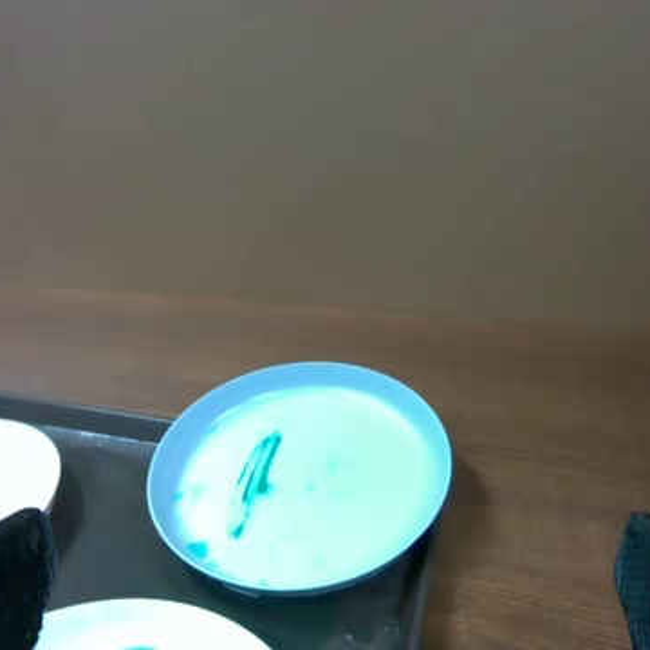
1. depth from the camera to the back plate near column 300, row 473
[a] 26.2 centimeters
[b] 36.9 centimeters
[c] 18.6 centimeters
b
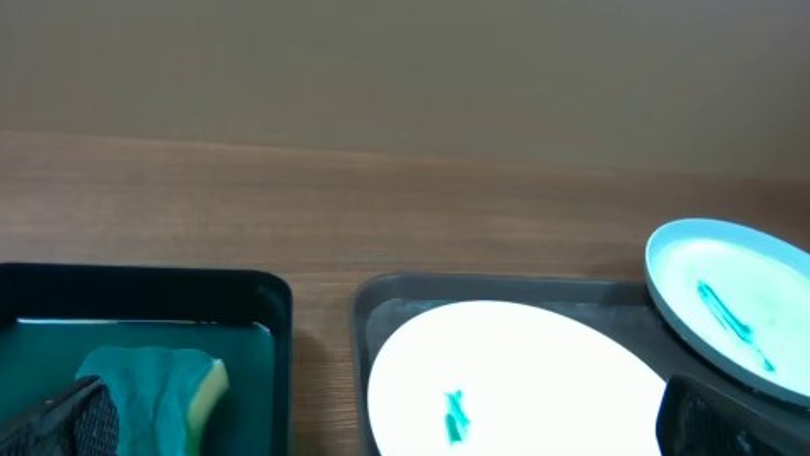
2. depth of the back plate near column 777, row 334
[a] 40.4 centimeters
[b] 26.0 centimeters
a
